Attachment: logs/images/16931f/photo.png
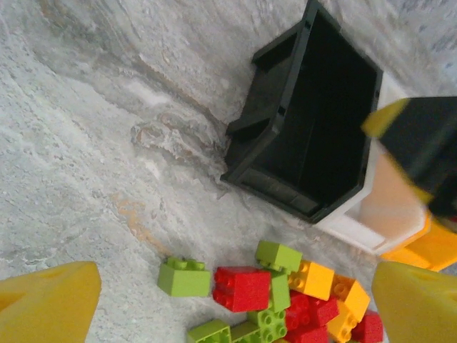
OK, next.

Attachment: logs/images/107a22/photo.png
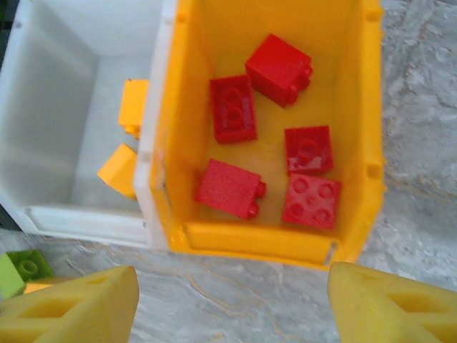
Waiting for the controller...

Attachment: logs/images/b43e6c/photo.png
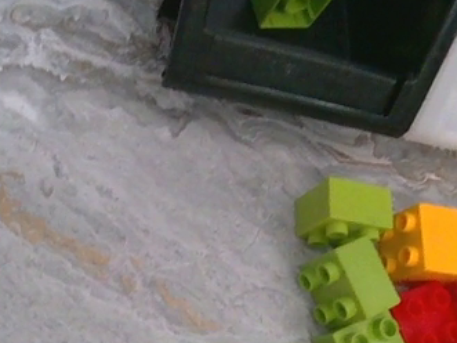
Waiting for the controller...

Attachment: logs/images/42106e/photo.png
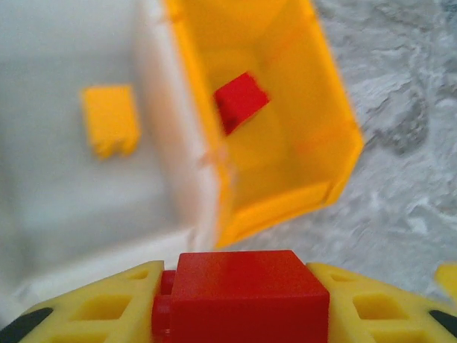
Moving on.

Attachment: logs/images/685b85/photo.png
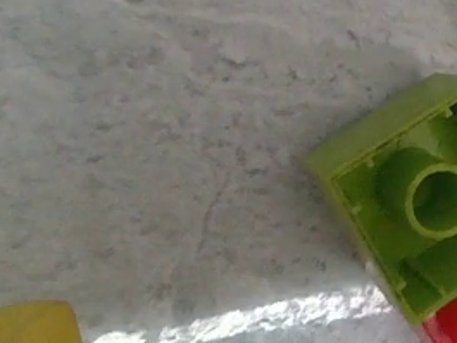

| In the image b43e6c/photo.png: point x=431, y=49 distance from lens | 24.5 cm. |
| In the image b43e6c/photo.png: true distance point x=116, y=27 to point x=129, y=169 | 7.3 cm. |
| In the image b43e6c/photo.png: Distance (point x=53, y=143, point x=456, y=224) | 18.4 cm. |
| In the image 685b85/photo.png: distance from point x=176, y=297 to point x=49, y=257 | 2.4 cm. |
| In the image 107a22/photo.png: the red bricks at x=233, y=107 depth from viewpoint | 21.4 cm. |
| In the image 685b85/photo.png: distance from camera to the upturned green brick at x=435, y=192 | 12.1 cm. |
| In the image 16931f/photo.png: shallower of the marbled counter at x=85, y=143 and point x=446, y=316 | Point x=446, y=316. |
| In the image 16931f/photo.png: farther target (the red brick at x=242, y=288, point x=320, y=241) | Point x=320, y=241. |
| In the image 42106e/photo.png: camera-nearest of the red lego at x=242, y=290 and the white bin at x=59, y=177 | The red lego. |
